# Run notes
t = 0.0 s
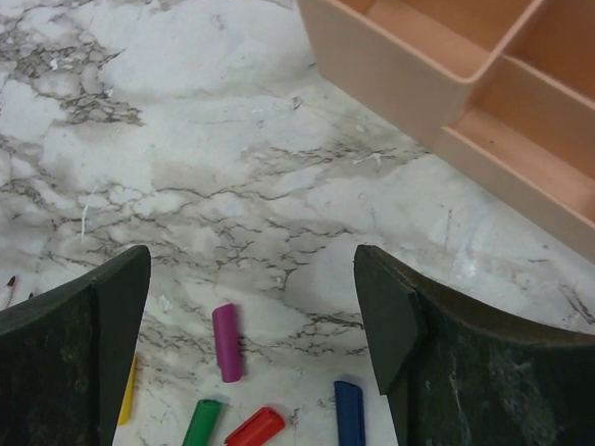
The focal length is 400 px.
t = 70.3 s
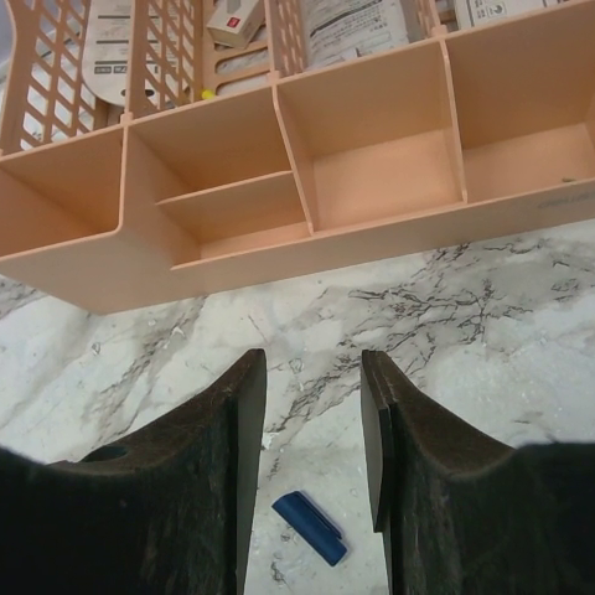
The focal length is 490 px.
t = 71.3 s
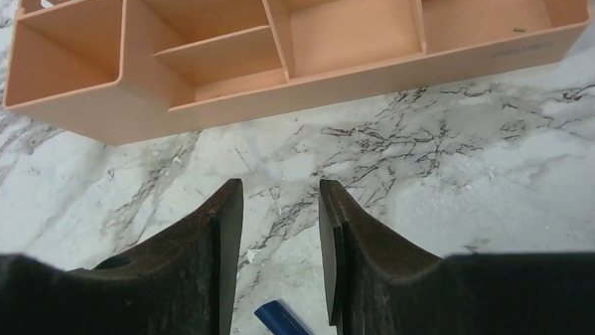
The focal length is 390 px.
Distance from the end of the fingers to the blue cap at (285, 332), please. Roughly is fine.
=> 12 cm
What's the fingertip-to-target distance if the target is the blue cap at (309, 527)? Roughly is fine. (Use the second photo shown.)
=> 13 cm
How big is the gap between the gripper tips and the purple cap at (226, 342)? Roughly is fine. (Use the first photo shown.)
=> 9 cm
